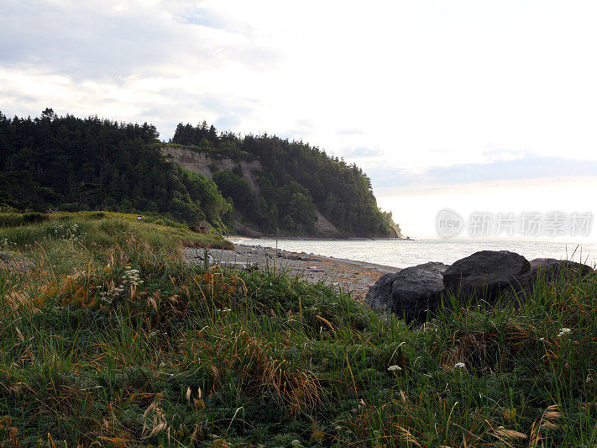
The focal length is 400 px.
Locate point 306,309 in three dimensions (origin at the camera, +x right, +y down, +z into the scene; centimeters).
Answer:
(9, 95, 445)

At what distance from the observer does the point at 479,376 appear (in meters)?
3.18

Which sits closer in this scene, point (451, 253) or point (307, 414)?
point (307, 414)

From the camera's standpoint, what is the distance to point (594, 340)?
3.14m

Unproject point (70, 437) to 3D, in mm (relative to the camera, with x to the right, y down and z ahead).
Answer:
(-1294, 1209, 2253)

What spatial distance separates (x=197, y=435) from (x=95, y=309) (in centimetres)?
264

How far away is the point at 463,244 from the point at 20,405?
6249 cm

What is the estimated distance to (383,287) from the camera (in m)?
7.06

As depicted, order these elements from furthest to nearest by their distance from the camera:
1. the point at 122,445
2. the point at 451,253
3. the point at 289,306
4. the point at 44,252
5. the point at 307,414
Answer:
the point at 451,253 → the point at 44,252 → the point at 289,306 → the point at 307,414 → the point at 122,445

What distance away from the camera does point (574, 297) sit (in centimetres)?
358

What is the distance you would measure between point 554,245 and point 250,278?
54748 millimetres

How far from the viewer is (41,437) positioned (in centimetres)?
217

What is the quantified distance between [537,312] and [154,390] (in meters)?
3.36

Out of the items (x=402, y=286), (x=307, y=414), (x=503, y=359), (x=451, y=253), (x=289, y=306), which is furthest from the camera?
(x=451, y=253)

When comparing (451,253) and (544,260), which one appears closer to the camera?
(544,260)

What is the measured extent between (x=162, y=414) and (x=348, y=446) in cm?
105

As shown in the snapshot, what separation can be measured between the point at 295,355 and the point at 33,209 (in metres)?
41.2

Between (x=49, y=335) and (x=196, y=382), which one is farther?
(x=49, y=335)

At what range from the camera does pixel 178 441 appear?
2.06 metres

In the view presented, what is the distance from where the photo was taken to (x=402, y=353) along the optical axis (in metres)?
3.17

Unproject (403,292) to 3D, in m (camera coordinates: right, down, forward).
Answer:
(1.50, 0.98, 5.83)

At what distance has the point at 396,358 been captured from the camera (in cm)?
315

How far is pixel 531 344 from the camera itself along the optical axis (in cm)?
327
